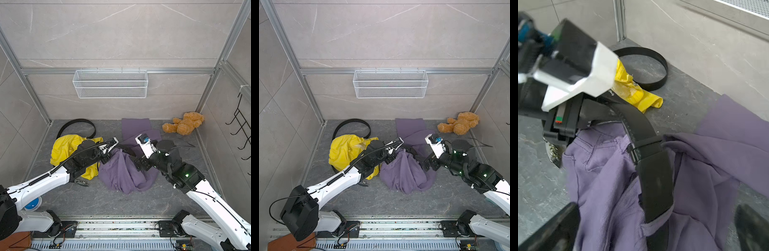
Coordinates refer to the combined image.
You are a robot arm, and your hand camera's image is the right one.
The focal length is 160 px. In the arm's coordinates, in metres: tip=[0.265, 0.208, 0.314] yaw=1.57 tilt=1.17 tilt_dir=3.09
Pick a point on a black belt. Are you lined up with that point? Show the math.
Black belt: pixel (655, 174)
Spot straight below the gripper: (653, 229)
Gap right in the picture ≈ -0.002 m
Gap up in the picture ≈ 0.039 m
Picture right, in the arm's axes = (cos(yaw), sin(yaw)) = (cos(1.57), sin(1.57)) = (0.001, 1.000)
Picture up, in the arm's axes = (-sin(yaw), cos(yaw)) = (-1.000, 0.001)
Move = gap right × picture right + gap up × picture up = -0.002 × (0.001, 1.000) + 0.039 × (-1.000, 0.001) = (-0.039, -0.002) m
Goal = tip + move = (0.265, 0.208) + (-0.039, -0.002) = (0.226, 0.206) m
Length of the move = √((-0.039)² + (-0.002)²) = 0.039 m
Lined up (within 0.02 m)? 0.039 ≥ 0.02, so no
